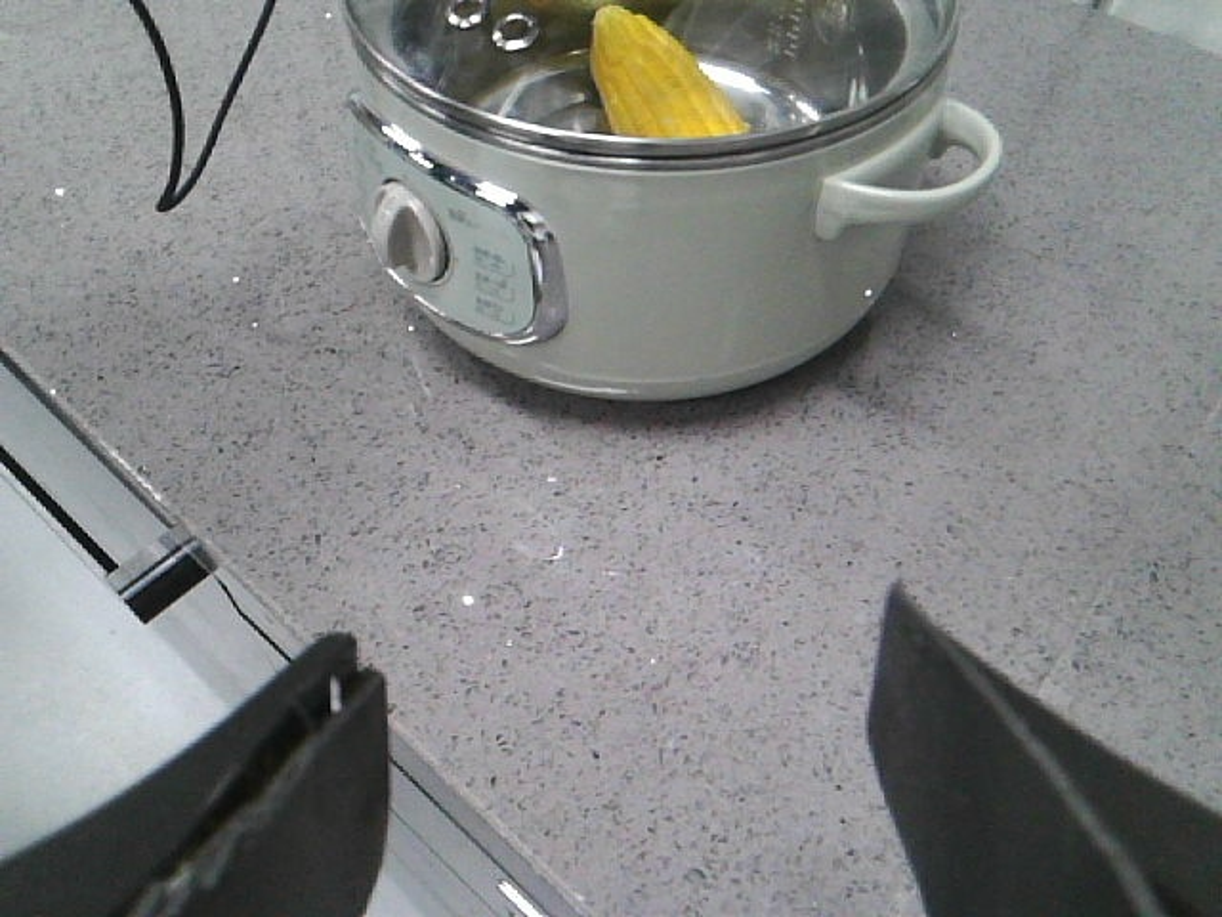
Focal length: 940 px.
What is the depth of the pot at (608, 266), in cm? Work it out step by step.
Actual span: about 23.2 cm
Opposite edges: (358, 199), (970, 199)
Apparent span = 970 - 358 = 612 px
Distance from the camera = focal length * actual span / apparent span = 940 * 23.2 / 612 = 35.6 cm
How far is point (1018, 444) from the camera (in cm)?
40.6
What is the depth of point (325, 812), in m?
0.096
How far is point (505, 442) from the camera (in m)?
0.403
